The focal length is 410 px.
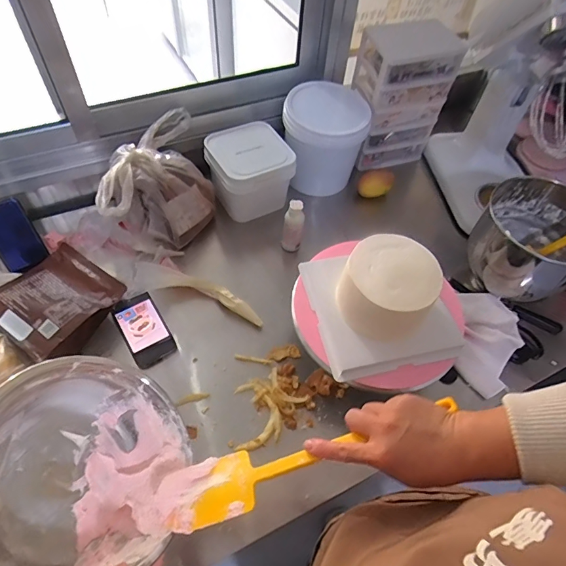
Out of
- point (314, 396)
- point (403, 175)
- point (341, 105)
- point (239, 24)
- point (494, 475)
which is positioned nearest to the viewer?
point (494, 475)

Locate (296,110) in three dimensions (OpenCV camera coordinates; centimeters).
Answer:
(2.9, -37.6, 89.9)

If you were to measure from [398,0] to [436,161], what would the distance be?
0.393 metres

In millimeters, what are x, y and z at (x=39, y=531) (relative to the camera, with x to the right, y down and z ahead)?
(-247, 252, 418)

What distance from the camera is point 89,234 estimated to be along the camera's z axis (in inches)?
34.20

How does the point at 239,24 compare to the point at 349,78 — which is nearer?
the point at 349,78

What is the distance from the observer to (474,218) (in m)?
0.933

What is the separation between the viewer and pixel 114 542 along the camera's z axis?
43.9cm

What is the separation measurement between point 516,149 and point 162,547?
1169 mm

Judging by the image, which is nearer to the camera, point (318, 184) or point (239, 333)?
point (239, 333)

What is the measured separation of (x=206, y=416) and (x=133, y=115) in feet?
2.484

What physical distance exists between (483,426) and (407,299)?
238 millimetres

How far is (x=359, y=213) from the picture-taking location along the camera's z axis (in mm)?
998

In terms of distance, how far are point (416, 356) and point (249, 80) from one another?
0.742 metres

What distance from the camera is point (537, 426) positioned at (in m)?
0.365

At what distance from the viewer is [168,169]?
81.5cm

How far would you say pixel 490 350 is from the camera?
2.596 ft

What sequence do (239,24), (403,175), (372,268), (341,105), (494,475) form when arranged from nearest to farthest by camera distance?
(494,475) → (372,268) → (341,105) → (403,175) → (239,24)

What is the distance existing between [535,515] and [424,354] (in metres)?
0.380

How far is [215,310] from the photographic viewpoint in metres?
0.830

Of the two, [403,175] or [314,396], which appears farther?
[403,175]

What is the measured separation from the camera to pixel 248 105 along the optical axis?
1.019 m

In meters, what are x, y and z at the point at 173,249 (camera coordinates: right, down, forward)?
(-0.230, -0.071, 0.869)
